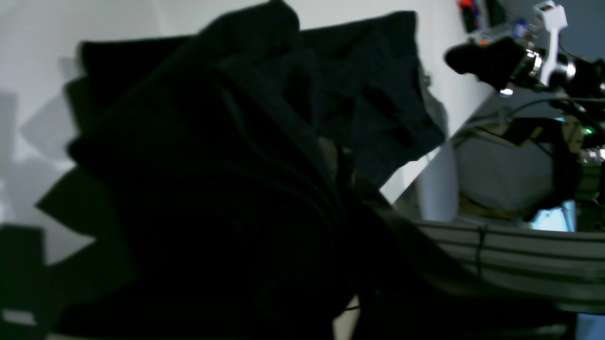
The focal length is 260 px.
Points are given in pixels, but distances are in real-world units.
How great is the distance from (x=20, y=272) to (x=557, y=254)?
438mm

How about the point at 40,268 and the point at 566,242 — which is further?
the point at 566,242

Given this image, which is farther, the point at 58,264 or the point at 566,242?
the point at 566,242

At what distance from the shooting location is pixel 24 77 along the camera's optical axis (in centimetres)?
12.6

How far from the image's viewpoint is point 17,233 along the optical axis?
127mm

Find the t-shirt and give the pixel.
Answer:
(212,165)

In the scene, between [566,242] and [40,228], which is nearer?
[40,228]

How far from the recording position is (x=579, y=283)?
245 millimetres

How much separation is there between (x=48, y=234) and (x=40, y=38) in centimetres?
10.3

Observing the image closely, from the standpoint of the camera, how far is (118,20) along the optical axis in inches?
5.97

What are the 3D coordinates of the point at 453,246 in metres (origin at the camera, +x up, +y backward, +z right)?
(-0.095, -0.330, 0.189)

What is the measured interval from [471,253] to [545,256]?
69 mm

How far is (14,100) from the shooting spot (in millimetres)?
125

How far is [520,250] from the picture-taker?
29.1 centimetres

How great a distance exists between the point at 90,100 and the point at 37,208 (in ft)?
0.206

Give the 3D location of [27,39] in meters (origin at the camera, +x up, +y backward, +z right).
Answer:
(0.068, -0.127, -0.142)

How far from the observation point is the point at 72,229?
137 mm

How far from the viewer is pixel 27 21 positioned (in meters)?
0.126
